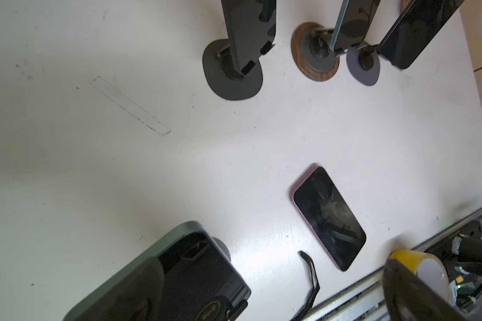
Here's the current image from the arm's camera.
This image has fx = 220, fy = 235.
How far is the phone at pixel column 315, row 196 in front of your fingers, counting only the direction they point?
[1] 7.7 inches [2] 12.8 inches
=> 1
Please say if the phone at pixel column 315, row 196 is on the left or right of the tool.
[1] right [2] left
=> 1
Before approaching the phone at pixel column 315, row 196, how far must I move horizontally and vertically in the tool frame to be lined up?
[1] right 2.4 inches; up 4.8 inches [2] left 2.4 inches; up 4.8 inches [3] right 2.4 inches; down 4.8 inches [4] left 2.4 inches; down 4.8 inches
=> 3
